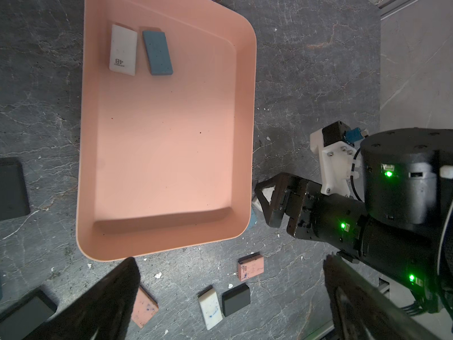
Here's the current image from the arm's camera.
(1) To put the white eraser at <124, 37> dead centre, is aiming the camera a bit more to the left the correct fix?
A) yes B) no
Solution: A
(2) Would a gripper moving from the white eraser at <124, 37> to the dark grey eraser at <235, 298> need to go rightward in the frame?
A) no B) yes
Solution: B
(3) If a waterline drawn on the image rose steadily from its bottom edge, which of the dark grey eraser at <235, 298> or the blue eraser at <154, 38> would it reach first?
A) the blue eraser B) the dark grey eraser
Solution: B
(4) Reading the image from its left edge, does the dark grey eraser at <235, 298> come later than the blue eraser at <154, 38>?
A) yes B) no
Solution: A
